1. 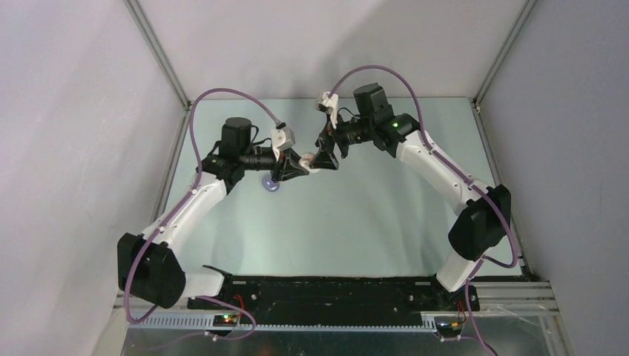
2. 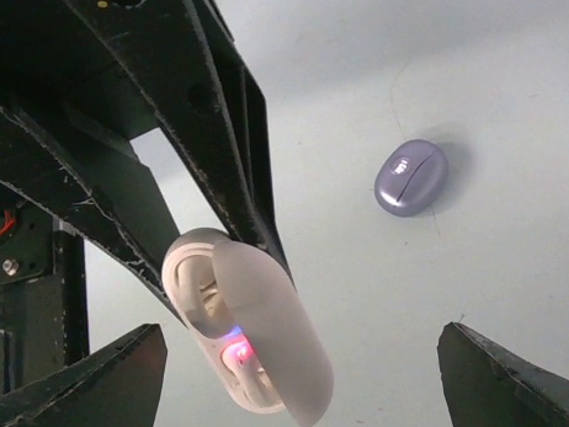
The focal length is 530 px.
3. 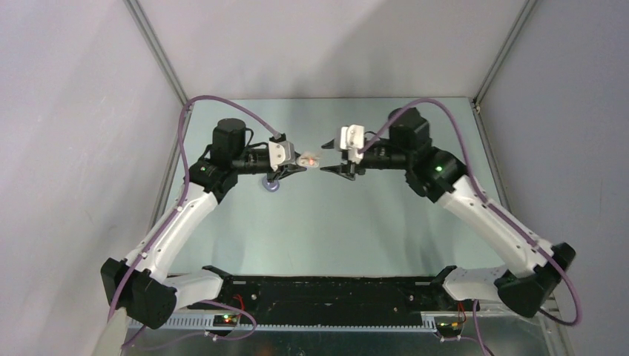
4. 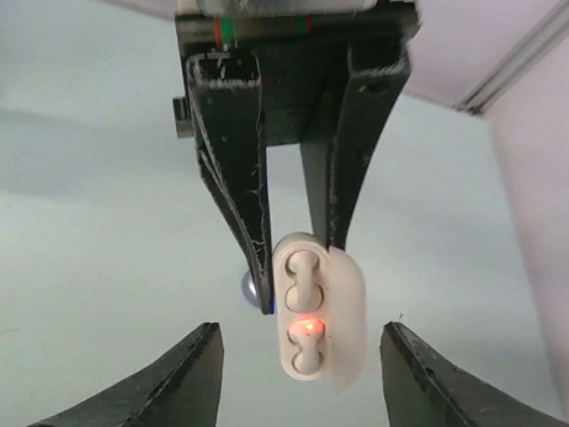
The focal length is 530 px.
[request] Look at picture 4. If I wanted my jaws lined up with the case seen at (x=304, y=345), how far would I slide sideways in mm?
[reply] right by 1
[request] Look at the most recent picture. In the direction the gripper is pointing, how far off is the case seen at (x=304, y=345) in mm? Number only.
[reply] 34
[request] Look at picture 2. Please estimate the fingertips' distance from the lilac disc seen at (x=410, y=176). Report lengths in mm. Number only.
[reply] 284
